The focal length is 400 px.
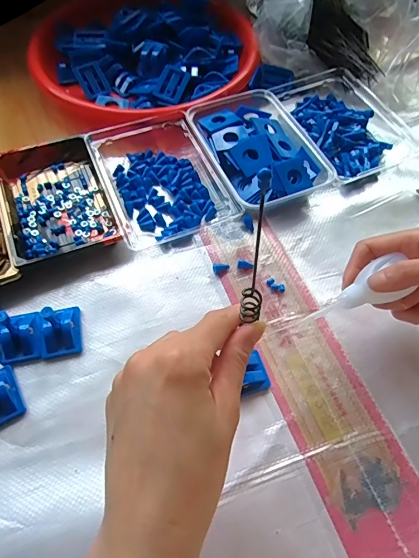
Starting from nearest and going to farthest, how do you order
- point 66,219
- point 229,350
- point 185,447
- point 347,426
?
point 185,447 < point 229,350 < point 347,426 < point 66,219

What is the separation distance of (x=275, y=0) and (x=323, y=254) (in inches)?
14.61

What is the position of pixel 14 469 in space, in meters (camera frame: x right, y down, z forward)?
(-0.145, 0.142, 0.301)

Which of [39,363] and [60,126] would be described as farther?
[60,126]

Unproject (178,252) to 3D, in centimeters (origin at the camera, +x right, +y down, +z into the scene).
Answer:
(-3.2, -2.7, 40.8)

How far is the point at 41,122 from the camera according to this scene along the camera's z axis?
51.5 cm

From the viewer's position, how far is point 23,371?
34.4cm

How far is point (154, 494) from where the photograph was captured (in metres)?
0.18

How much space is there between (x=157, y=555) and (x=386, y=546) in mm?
187

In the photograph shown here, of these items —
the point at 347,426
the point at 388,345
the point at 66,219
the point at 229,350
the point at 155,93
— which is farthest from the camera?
the point at 155,93

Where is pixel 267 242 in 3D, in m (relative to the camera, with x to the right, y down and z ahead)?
(0.061, -0.039, 0.416)

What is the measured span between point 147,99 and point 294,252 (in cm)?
27.9

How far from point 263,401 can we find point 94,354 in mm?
150

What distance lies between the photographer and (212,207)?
42.7cm

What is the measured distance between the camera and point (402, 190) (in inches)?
17.57

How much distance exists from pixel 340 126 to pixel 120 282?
1.050 feet

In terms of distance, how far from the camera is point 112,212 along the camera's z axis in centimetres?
43.1

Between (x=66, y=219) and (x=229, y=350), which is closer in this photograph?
(x=229, y=350)

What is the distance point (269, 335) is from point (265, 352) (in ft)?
0.05

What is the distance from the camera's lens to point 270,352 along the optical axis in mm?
351

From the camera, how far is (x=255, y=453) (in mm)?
306

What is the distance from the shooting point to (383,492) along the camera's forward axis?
0.29 metres

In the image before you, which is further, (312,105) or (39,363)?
(312,105)
